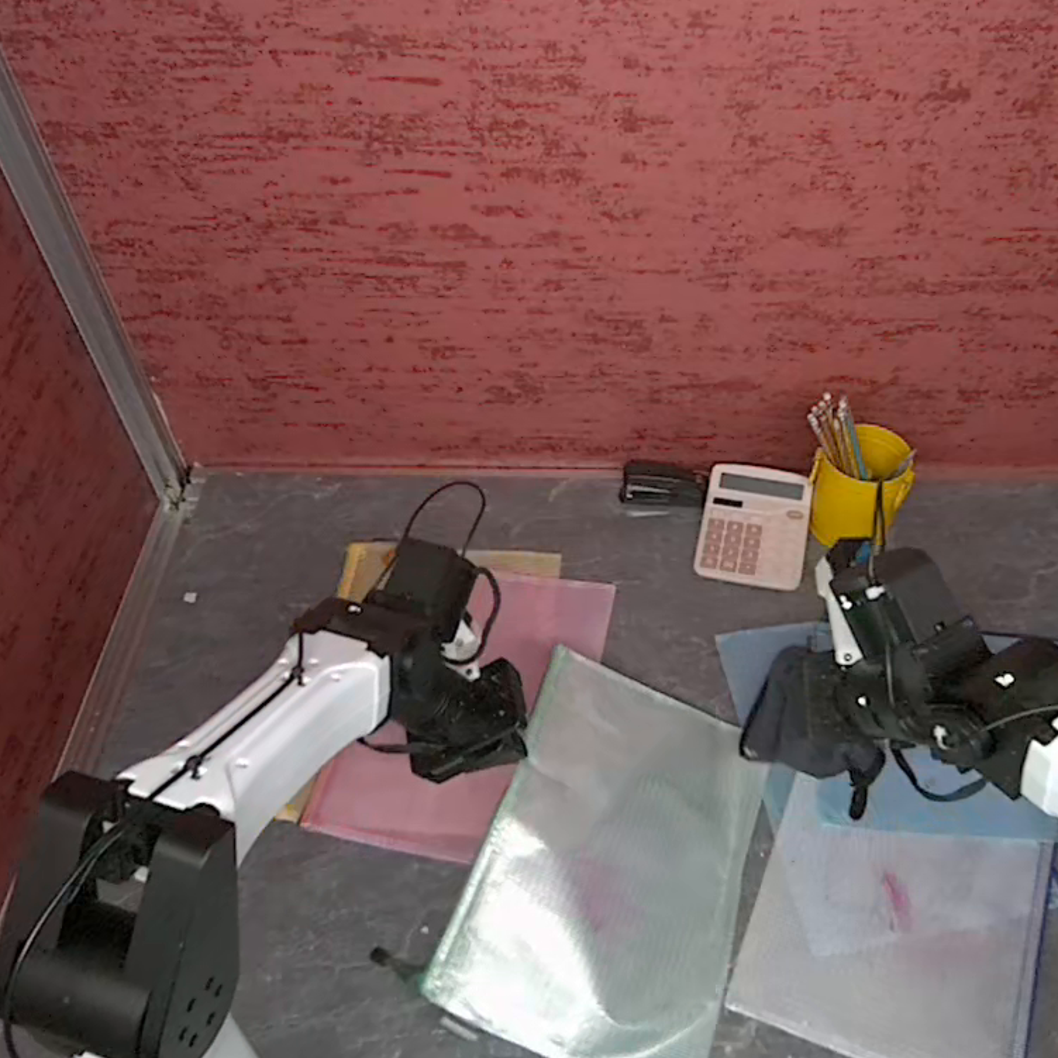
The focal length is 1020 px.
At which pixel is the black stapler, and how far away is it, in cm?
(647, 486), 120.4 cm
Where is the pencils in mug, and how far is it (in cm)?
(833, 423), 105.6 cm
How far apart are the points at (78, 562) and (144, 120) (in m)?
0.449
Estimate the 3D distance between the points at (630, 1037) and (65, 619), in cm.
70.0
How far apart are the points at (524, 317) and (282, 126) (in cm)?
29.1
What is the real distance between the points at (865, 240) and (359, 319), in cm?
53.1
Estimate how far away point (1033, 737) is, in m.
0.541
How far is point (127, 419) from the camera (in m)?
1.165
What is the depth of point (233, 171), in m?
0.964
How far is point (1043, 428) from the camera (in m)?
1.199
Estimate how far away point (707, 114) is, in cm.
91.2
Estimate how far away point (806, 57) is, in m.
0.873
